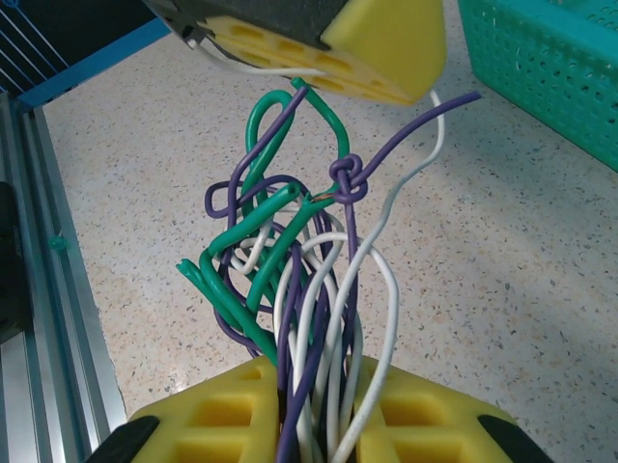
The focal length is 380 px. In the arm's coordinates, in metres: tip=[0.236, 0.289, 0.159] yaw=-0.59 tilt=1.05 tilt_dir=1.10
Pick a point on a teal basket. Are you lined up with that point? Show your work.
Teal basket: pixel (546, 53)
Spot straight below the gripper: (316, 375)
Gap right in the picture ≈ 0.136 m
Gap up in the picture ≈ 0.203 m
Picture right, in the arm's axes = (cos(yaw), sin(yaw)) = (cos(-0.59), sin(-0.59)) = (0.831, -0.556)
Picture up, in the arm's axes = (-sin(yaw), cos(yaw)) = (0.556, 0.831)
Move = gap right × picture right + gap up × picture up = 0.136 × (0.831, -0.556) + 0.203 × (0.556, 0.831) = (0.226, 0.093) m
Target = tip + move = (0.236, 0.289) + (0.226, 0.093) = (0.462, 0.382) m
Distance to move = √(0.226² + 0.093²) = 0.244 m
Lined up (within 0.02 m)? 0.244 ≥ 0.02, so no
